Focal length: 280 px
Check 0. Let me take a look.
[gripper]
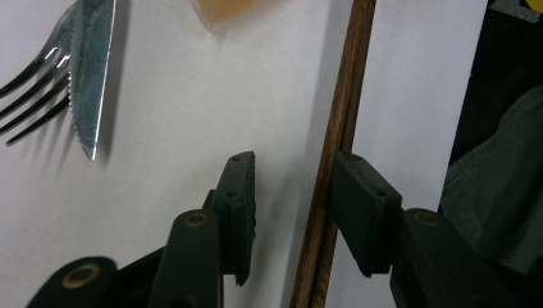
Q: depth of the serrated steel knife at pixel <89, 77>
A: 10.8 centimetres.
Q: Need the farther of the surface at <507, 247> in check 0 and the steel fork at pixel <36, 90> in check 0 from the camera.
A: The surface at <507, 247> in check 0.
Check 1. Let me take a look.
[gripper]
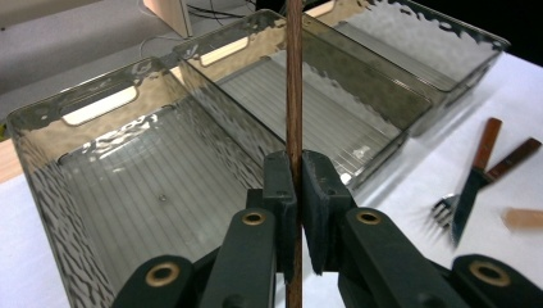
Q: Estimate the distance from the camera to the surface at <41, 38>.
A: 167.6 centimetres.
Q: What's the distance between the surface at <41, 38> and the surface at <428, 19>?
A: 212.7 centimetres.
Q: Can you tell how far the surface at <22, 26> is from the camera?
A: 174.2 centimetres.
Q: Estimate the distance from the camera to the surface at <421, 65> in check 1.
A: 43.9 centimetres.
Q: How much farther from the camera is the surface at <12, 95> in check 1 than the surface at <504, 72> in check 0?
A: 115.2 centimetres.
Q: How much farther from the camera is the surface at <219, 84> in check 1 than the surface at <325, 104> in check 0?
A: 28.4 centimetres.
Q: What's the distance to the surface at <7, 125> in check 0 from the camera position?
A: 11.1 centimetres.
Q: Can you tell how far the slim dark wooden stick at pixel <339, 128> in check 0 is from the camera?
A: 11.7 centimetres.
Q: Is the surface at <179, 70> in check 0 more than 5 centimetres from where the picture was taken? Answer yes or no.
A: Yes.
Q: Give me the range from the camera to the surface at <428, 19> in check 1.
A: 40.6 centimetres.
